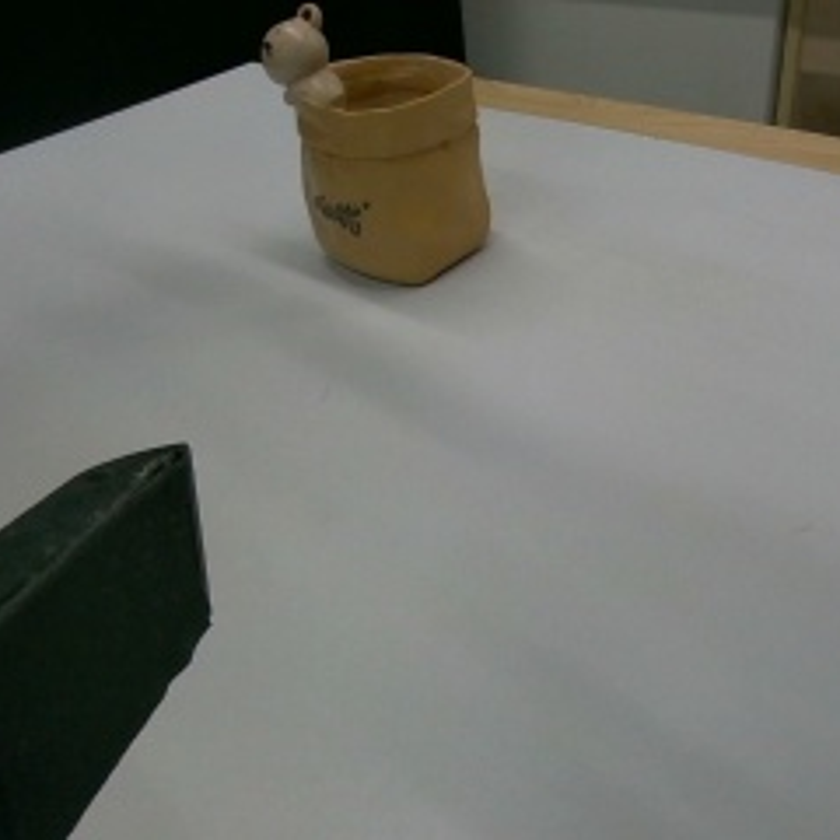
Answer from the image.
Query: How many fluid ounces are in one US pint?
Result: 16 fluid ounces
Query: Exceeds 40 millimetres in width: the tan cup at (x=393, y=166)?
Result: yes
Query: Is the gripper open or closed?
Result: Can't tell; only one dark finger-like part is visible
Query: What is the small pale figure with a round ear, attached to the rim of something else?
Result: A small animal figure, possibly a bear
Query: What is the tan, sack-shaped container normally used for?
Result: Holding small items, such as pens
